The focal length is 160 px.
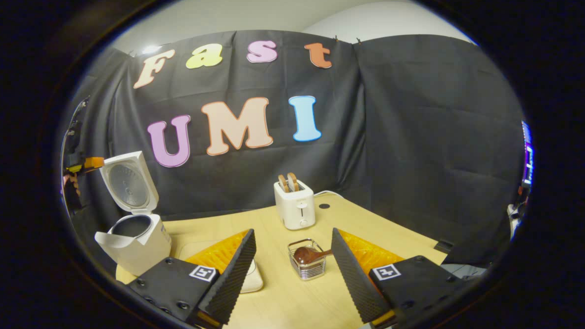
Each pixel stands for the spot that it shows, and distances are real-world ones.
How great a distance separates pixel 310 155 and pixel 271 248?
59.0 centimetres

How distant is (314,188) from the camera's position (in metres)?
0.89

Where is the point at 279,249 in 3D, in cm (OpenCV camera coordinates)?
(-4.3, 30.9, 43.9)

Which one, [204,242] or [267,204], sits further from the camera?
[267,204]

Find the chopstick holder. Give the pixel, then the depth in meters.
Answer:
(311,272), 0.298 meters

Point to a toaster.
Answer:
(295, 204)

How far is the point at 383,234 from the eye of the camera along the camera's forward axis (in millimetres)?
439

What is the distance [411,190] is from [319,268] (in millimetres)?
807

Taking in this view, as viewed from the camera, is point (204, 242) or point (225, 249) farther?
point (204, 242)

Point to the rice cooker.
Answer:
[136,238]

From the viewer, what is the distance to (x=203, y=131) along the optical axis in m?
0.69

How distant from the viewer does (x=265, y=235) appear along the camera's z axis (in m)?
0.52

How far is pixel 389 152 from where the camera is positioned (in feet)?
2.87

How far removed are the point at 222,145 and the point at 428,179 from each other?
3.785 feet

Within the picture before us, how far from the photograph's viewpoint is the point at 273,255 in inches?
16.14

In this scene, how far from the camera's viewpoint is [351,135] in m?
0.94

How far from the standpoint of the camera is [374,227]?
49.0 centimetres

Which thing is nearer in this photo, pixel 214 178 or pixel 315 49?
pixel 214 178

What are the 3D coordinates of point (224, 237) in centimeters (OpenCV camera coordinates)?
(-26.1, 31.3, 50.0)

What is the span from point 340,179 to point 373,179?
0.27m
